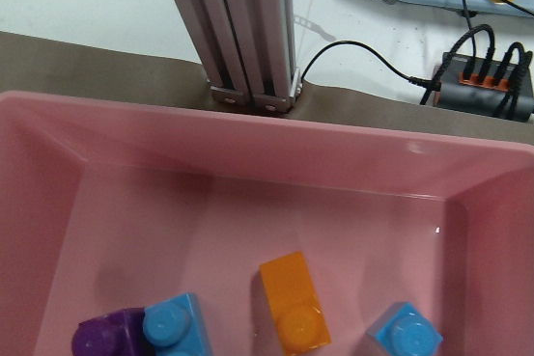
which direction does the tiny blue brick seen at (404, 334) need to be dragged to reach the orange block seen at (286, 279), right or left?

left

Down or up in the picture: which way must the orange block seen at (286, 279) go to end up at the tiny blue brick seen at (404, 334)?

down

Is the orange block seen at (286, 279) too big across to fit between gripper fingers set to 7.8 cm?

nope

